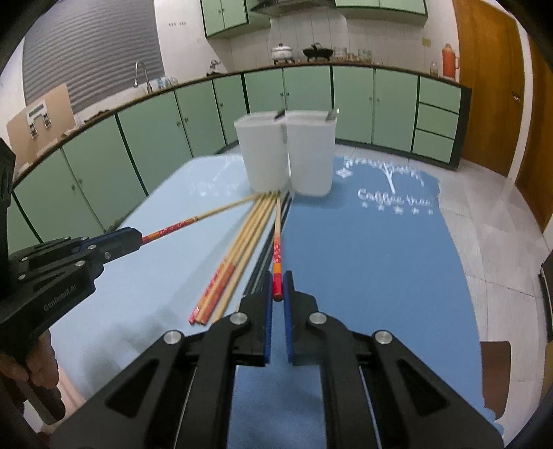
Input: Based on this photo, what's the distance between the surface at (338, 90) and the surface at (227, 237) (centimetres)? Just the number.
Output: 177.1
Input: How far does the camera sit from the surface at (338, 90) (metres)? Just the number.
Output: 1.483
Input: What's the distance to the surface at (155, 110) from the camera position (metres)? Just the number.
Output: 1.172
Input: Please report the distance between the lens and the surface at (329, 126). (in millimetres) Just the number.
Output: 256
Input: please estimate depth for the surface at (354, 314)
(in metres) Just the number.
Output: 0.185
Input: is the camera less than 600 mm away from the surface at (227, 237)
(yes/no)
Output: Yes
